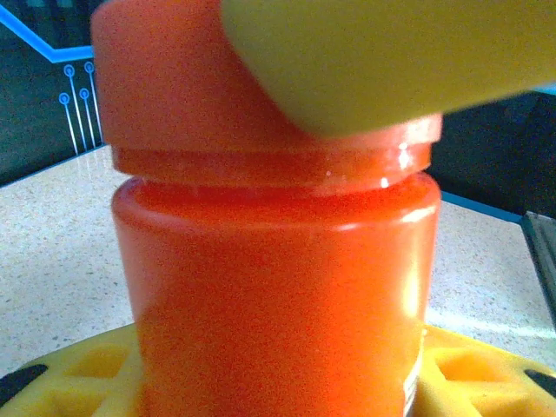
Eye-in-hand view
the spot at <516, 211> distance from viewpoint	61.1 cm.
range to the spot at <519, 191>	59.3 cm.
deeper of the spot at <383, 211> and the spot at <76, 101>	The spot at <76, 101>.
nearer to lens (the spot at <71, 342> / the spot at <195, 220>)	The spot at <195, 220>.
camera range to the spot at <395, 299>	4.8 cm.
